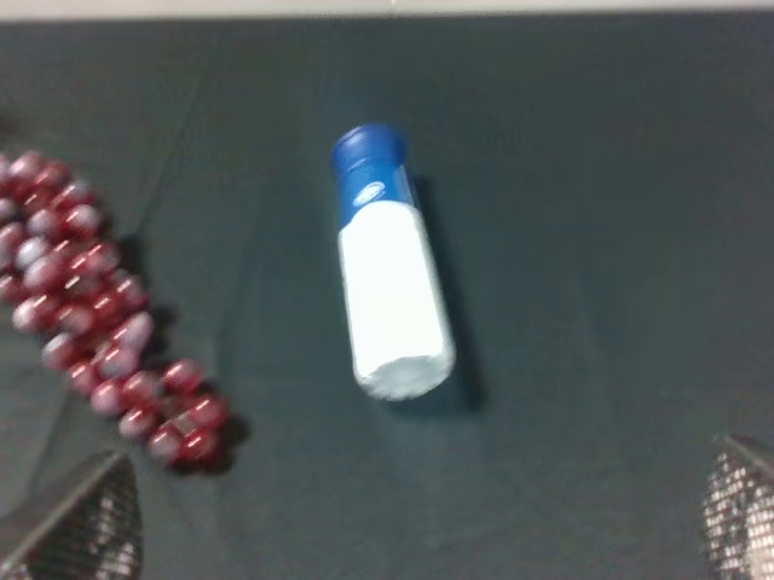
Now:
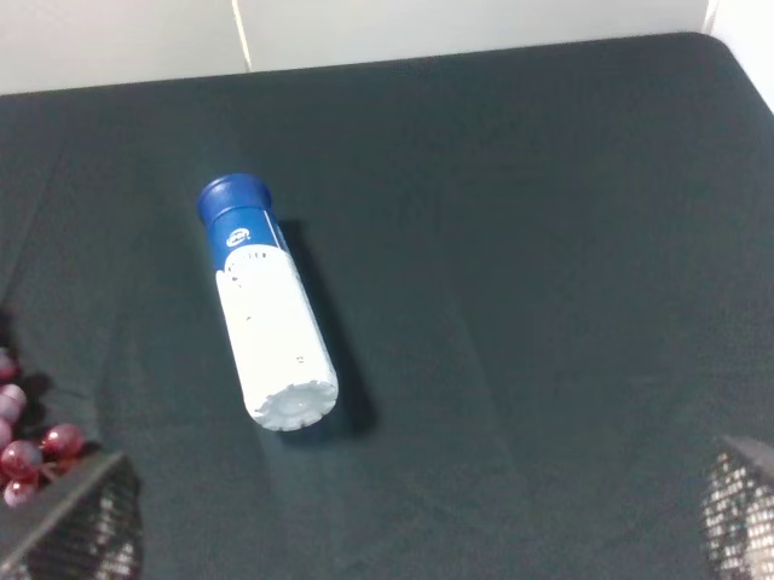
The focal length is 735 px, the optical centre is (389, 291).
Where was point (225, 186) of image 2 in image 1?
[363, 136]
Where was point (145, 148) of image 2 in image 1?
[284, 85]
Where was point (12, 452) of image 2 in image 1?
[138, 381]
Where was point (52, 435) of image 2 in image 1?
[172, 371]
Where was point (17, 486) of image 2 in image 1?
[139, 413]
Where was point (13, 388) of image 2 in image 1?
[143, 316]
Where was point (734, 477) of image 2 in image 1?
on the gripper
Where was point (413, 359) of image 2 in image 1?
[529, 342]
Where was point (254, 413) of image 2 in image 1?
[362, 380]
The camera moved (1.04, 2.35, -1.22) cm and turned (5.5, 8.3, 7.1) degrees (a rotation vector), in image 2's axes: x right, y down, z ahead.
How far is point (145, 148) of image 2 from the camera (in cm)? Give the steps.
In image 1: (284, 85)
Lens distortion: small
Without the rotation = (284, 85) rotated by (-5.5, -8.3, -7.1) degrees = (155, 175)
Shift in y = 175 - 148 = 27 px
Pixels from centre = 175 - 291 = -116 px
Depth = (focal length * move down - pixels from centre * move ahead) / shift = (735 * 2.35 - (-116) * (-1.22)) / 27 = (1727.25 - 141.52) / 27 = 1585.73 / 27 = 58.7 cm
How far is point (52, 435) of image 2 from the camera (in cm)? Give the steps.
In image 1: (172, 371)
Lens distortion: small
Without the rotation = (172, 371) rotated by (-5.5, -8.3, -7.1) degrees = (63, 485)
Shift in y = 485 - 435 = 50 px
Pixels from centre = 485 - 291 = 194 px
Depth = (focal length * move down - pixels from centre * move ahead) / shift = (735 * 2.35 - 194 * (-1.22)) / 50 = (1727.25 - (-236.68)) / 50 = 1963.93 / 50 = 39.3 cm
